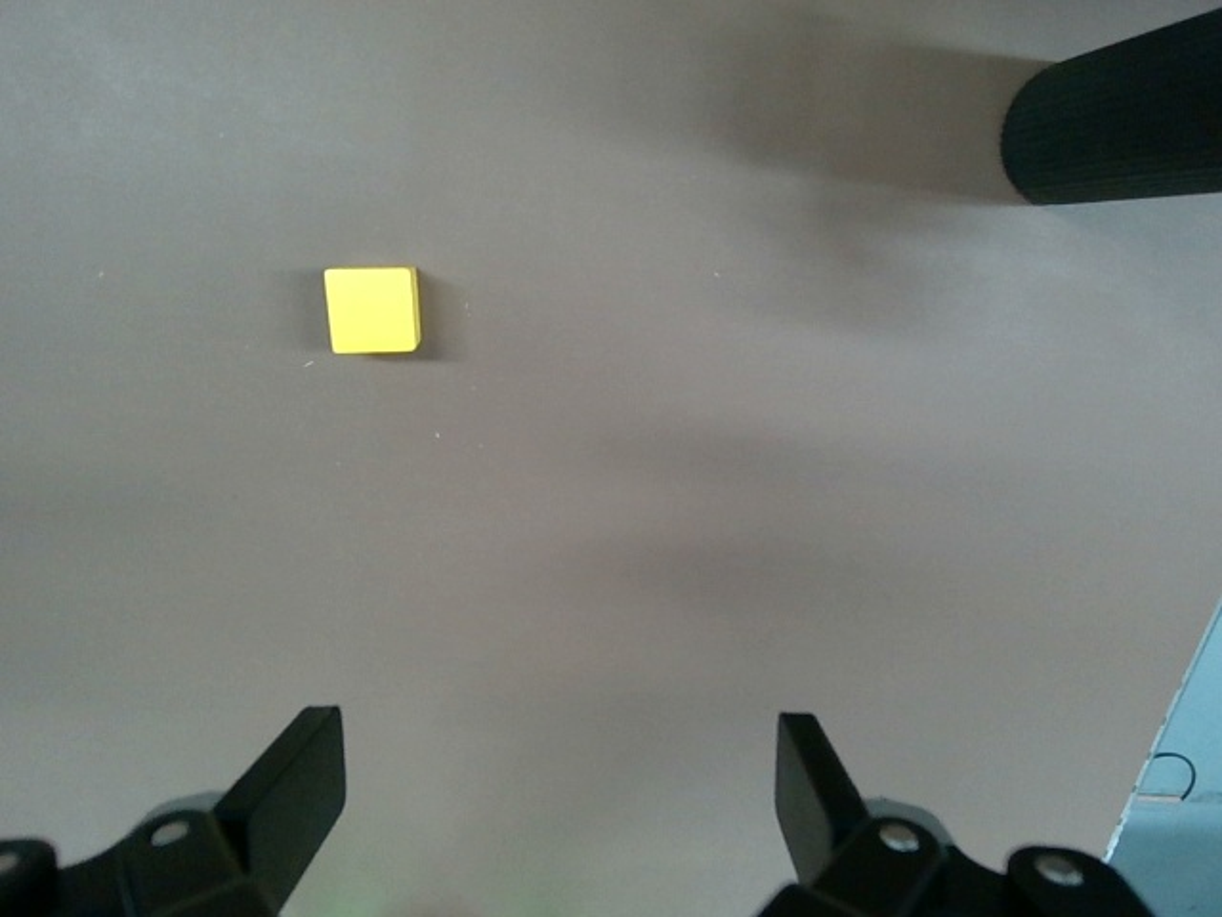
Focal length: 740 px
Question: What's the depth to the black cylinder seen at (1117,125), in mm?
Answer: 412 mm

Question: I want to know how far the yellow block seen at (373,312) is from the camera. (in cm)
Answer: 43.7 cm

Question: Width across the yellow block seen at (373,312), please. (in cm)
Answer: 5.5 cm

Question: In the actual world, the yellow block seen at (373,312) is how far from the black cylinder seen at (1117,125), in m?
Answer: 0.439 m

